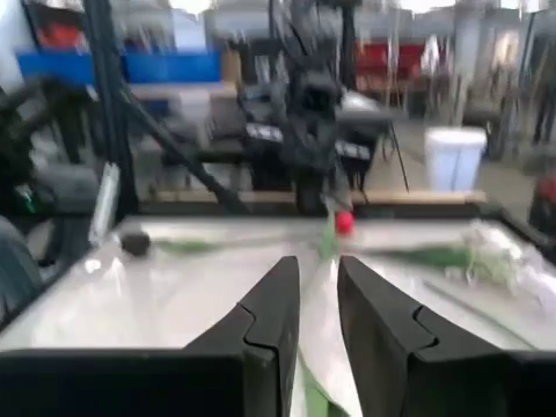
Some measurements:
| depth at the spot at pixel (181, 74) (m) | 2.19 |
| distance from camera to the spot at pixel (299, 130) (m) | 0.50 |
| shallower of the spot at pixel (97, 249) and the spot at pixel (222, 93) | spot at pixel (97, 249) |
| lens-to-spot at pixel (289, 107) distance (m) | 0.54 |
